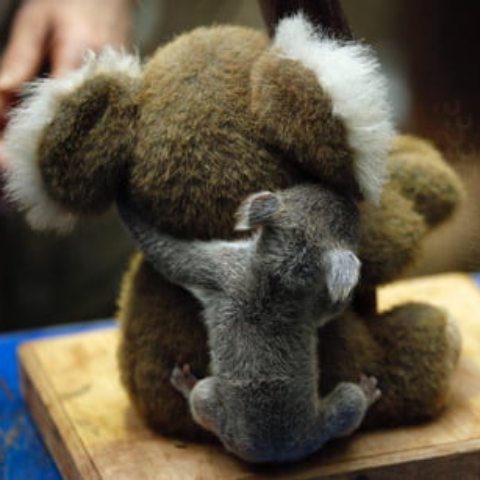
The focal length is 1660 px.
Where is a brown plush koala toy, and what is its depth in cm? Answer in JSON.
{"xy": [224, 160], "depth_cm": 103.4}
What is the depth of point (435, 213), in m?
1.16
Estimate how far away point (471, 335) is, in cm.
128.7
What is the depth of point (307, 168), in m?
1.04
